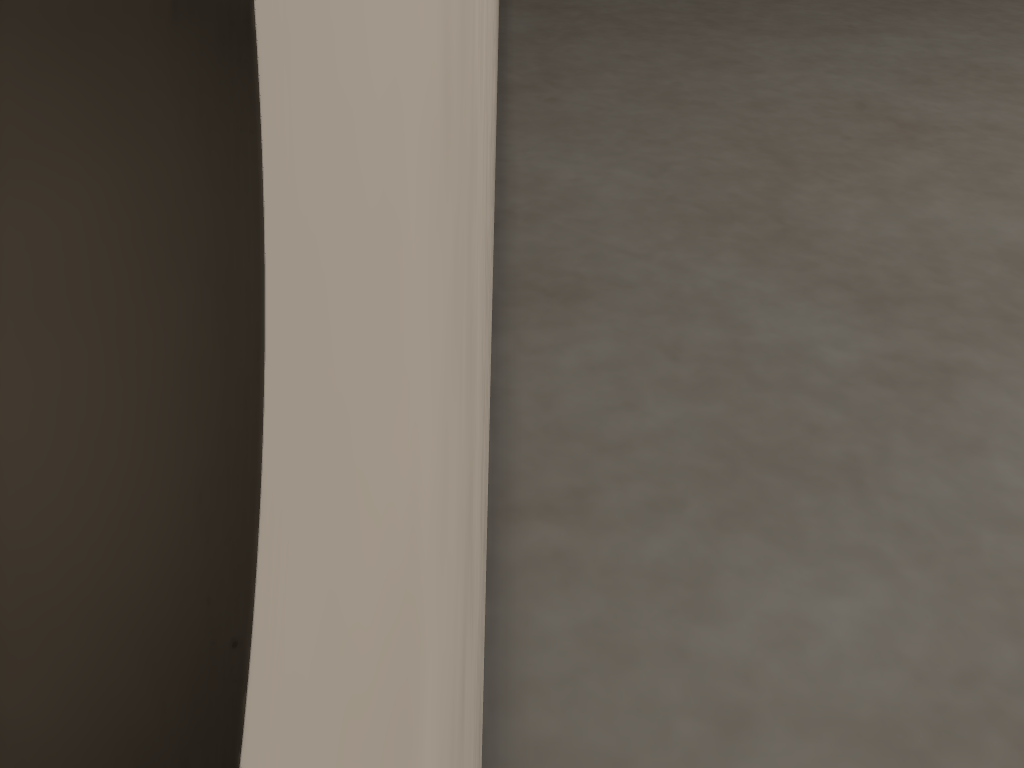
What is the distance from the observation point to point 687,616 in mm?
910

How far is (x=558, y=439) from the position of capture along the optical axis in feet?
3.666

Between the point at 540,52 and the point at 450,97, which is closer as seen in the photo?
the point at 450,97

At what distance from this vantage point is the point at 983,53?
2359 mm

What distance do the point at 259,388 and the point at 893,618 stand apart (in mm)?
837

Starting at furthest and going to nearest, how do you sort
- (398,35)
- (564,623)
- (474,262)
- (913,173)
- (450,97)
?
(913,173), (564,623), (474,262), (450,97), (398,35)

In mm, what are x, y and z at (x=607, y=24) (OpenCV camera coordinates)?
(245, -923, 2478)

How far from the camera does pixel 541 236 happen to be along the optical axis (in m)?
1.524

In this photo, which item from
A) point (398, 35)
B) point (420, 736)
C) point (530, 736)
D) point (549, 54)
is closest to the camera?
point (398, 35)

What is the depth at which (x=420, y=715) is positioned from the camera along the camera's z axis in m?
0.066

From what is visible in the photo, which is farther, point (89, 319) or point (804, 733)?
point (804, 733)

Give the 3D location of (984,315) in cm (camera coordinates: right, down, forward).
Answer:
(66.8, -9.7, 136.4)

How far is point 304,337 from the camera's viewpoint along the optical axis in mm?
23

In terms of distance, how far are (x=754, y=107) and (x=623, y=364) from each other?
101.7 centimetres

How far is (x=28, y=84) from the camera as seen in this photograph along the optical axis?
0.112 meters

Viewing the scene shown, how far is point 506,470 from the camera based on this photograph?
3.515 ft

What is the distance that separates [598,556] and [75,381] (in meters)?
0.873

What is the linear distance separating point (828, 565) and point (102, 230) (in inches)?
36.86

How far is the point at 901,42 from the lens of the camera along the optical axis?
7.926 feet

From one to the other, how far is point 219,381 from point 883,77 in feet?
7.558

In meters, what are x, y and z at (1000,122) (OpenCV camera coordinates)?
(1.003, -0.537, 1.982)

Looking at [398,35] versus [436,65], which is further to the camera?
[436,65]

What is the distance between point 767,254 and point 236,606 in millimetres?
1388
